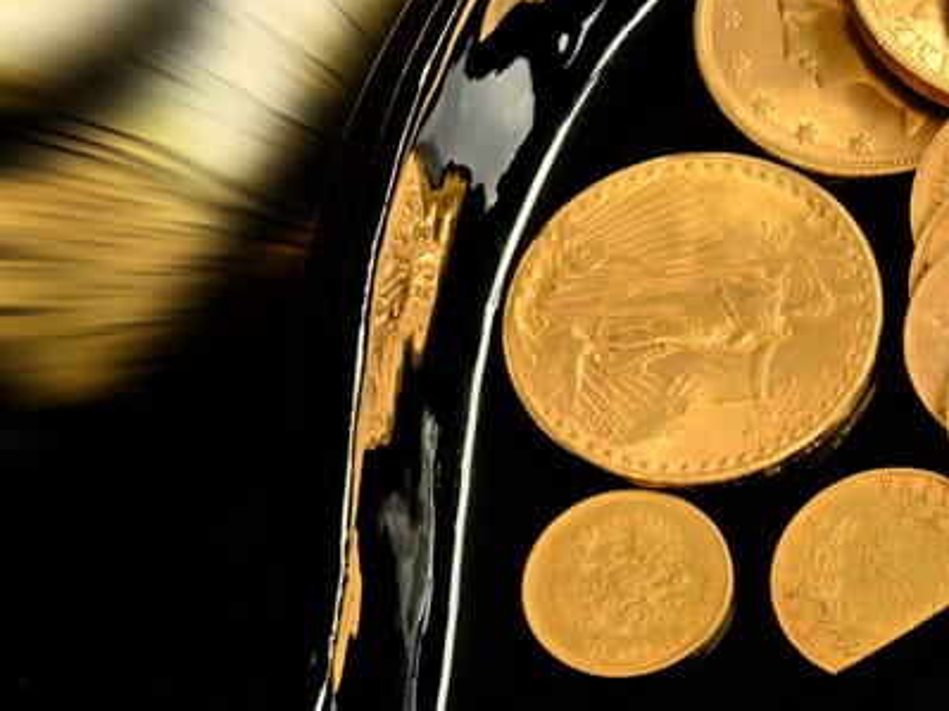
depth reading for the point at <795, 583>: 17.9 centimetres
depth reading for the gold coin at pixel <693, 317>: 19.4 centimetres
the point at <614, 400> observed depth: 19.0 centimetres
